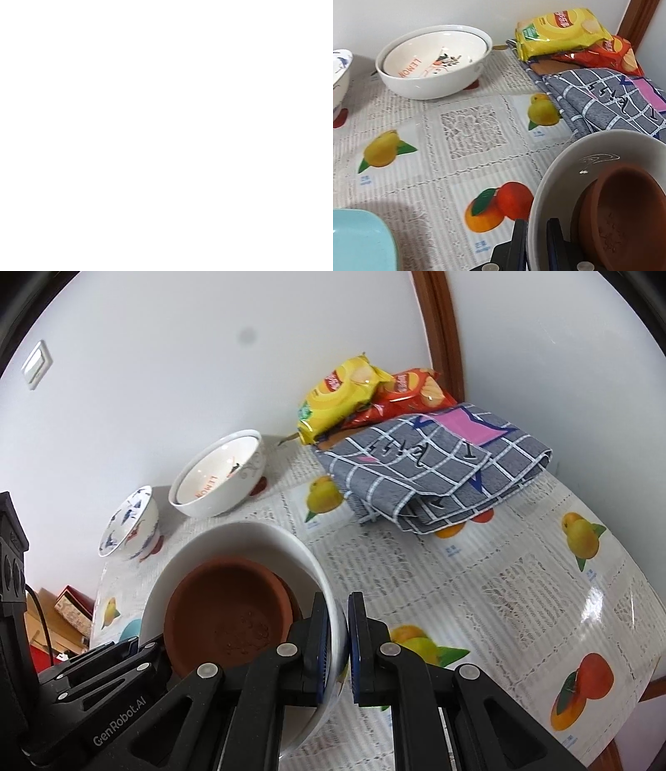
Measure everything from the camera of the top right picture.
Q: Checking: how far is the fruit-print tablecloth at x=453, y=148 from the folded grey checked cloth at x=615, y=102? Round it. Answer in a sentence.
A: The direct distance between the fruit-print tablecloth at x=453, y=148 and the folded grey checked cloth at x=615, y=102 works out to 11 in.
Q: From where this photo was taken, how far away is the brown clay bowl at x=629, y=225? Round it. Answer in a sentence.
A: The camera sees the brown clay bowl at x=629, y=225 at a depth of 4 in.
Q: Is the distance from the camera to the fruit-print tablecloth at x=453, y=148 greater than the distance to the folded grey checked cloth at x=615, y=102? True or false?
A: false
